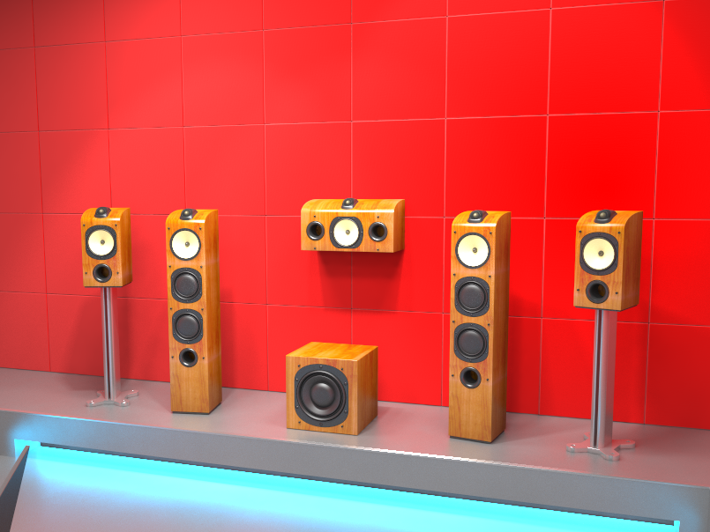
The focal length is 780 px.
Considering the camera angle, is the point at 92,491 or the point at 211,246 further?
the point at 211,246

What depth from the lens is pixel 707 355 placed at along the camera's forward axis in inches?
147

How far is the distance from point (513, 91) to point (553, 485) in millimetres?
1883

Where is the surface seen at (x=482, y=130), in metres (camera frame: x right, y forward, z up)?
(0.63, 3.94, 0.67)

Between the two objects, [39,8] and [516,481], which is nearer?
[516,481]

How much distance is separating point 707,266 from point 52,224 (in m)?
3.68

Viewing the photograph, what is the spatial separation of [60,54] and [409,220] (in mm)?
2344

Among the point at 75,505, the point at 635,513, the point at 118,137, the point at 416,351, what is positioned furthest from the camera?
the point at 118,137

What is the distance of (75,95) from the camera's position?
4634 mm

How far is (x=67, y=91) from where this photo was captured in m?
4.65

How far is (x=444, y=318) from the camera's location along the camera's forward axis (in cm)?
409

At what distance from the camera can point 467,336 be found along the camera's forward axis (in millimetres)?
3520

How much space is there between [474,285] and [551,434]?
32.4 inches

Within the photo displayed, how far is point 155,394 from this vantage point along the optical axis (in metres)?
4.36

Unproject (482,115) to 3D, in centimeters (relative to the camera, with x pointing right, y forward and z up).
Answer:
(63, 393, 75)

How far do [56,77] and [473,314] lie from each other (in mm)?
2919

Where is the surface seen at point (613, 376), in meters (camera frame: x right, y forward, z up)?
(1.13, 3.45, -0.49)

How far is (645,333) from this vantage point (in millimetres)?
3797

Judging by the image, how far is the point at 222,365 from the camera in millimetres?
4507

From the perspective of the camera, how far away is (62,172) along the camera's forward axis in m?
4.71

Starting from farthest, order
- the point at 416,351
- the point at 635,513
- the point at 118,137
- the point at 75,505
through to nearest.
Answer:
1. the point at 118,137
2. the point at 416,351
3. the point at 75,505
4. the point at 635,513

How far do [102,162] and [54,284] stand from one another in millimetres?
844

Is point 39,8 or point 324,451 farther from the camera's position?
point 39,8
